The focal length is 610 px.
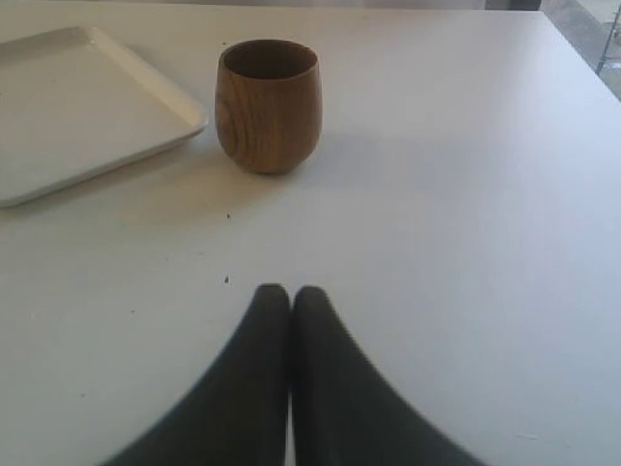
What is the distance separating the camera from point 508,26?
70.3cm

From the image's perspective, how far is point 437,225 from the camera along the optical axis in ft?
1.398

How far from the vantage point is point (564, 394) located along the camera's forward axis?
1.072 feet

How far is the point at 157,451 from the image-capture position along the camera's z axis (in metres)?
0.067

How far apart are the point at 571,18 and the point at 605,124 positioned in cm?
40.1

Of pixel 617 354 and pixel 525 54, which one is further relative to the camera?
pixel 525 54

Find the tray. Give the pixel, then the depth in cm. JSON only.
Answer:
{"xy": [50, 112], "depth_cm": 50.9}

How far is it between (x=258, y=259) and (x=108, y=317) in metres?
0.097

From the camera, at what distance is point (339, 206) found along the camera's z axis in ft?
1.434

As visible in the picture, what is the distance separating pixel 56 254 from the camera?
385 mm

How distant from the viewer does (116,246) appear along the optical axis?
393 mm

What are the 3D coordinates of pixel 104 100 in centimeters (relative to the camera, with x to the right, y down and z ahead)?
(-18.2, -11.8, 53.0)

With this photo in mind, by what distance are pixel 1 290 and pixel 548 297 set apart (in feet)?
1.065

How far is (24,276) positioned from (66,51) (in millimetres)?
319

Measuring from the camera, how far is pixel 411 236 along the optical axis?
415 mm

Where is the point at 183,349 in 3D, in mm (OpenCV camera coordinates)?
(-69, 63, 333)

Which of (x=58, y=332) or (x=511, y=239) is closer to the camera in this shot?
(x=58, y=332)

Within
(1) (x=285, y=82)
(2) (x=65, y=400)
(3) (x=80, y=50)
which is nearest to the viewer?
(2) (x=65, y=400)

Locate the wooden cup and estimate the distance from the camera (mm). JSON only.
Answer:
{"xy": [268, 106], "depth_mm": 413}
